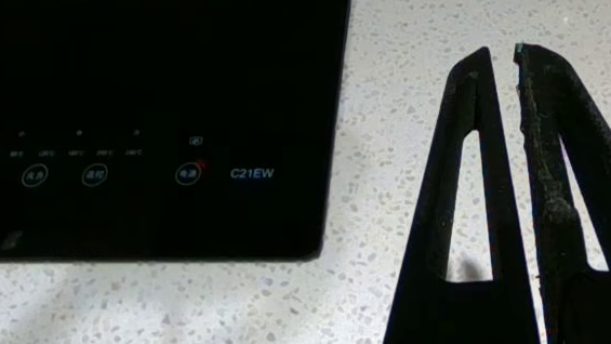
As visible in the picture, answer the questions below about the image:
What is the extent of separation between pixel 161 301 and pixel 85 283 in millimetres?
37

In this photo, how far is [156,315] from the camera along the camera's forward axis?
33.1cm

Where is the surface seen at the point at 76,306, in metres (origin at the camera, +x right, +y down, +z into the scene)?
(-0.096, 0.057, 0.341)

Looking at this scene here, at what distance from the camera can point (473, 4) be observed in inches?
14.71

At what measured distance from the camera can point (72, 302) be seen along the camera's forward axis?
0.34 metres

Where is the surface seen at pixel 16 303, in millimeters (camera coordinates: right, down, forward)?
(-123, 55, 348)

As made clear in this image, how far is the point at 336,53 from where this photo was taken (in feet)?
1.22

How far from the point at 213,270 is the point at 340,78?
0.11 m

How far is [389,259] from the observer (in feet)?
1.03

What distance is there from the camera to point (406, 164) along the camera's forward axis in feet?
1.10

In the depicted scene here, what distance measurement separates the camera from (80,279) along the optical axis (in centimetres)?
34.6

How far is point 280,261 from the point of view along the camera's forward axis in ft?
1.08

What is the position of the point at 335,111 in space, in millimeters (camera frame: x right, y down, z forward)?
(16, -31, 356)

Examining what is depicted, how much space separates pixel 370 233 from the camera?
0.33 metres
